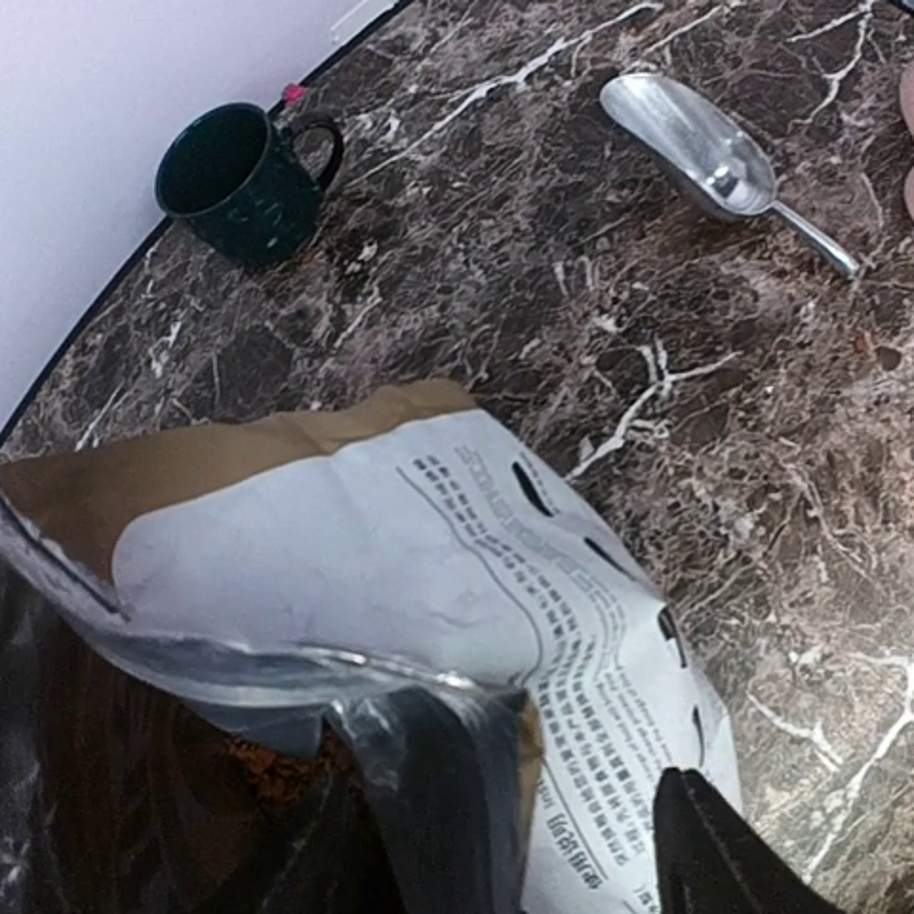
fingertip aim correction toward the dark green mug at (248, 198) - 150 mm to the left and 86 mm up
planar gripper move to the metal scoop at (718, 162) - 124 mm to the right and 106 mm up
remaining fingertip advance to the dark green mug at (248, 198) - 322 mm
